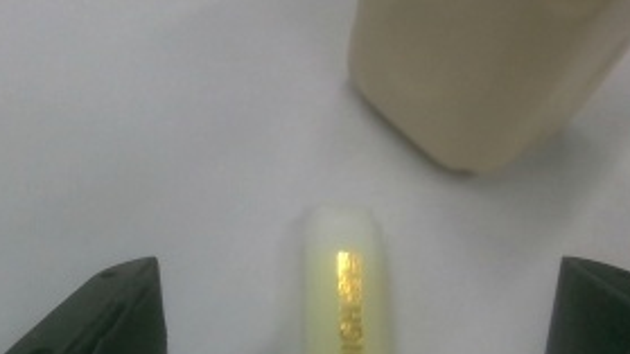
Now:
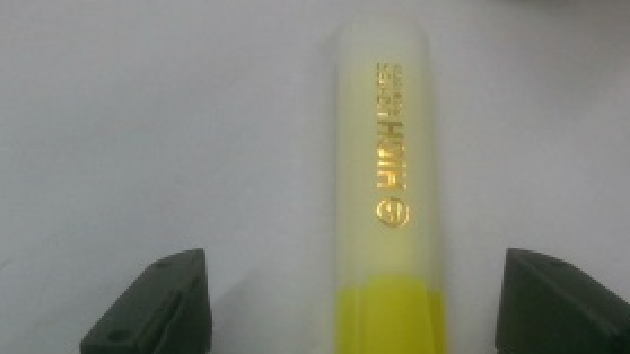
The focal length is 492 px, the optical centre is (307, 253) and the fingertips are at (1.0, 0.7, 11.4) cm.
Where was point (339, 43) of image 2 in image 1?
[306, 231]
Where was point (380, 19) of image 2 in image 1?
[340, 210]
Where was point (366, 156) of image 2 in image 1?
[331, 337]
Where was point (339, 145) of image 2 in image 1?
[307, 326]
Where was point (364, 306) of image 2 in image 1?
out of view
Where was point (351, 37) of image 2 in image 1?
[315, 228]
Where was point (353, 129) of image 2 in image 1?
[319, 313]
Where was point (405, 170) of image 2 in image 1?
[364, 351]
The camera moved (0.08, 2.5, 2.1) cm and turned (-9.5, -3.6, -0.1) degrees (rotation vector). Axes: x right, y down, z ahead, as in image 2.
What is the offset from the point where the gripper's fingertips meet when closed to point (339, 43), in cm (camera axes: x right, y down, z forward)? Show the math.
Match in image 1: (306, 231)
Lens distortion: small
With the camera's turn undone = (306, 231) rotated by (9.5, 3.6, 0.1) degrees = (337, 148)
Parallax in y = 148 - 43 = 105 px
Pixels from centre = 148 - 253 = -105 px
Depth = (focal length · move down - pixels from centre · move ahead) / parallax = (492 · 2.5 - (-105) · 2.1) / 105 = (1230 - (-220.5)) / 105 = 1450.5 / 105 = 13.8 cm
Right of the camera = (x - centre x) · depth / focal length = (339 - 307) · 13.8 / 492 = 0.9 cm
Down from the camera = (y - centre y) · depth / focal length = (43 - 253) · 13.8 / 492 = -5.9 cm
Offset = (right, down, depth) - fingertips = (0.9, -5.9, 13.8) - (1.0, 0.7, 11.4) = (-0.1, -6.6, 2.4) cm
Between the fingers? no
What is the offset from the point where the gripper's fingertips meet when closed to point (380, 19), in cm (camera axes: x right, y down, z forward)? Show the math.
Match in image 1: (340, 210)
Lens distortion: small
With the camera's turn undone = (340, 210) rotated by (9.5, 3.6, 0.1) degrees = (373, 125)
Parallax in y = 125 - 19 = 106 px
Pixels from centre = 125 - 253 = -128 px
Depth = (focal length · move down - pixels from centre · move ahead) / parallax = (492 · 2.5 - (-128) · 2.1) / 106 = (1230 - (-268.8)) / 106 = 1498.8 / 106 = 14.1 cm
Right of the camera = (x - centre x) · depth / focal length = (380 - 307) · 14.1 / 492 = 2.1 cm
Down from the camera = (y - centre y) · depth / focal length = (19 - 253) · 14.1 / 492 = -6.7 cm
Offset = (right, down, depth) - fingertips = (2.1, -6.7, 14.1) - (1.0, 0.7, 11.4) = (1.1, -7.4, 2.7) cm
Between the fingers? no
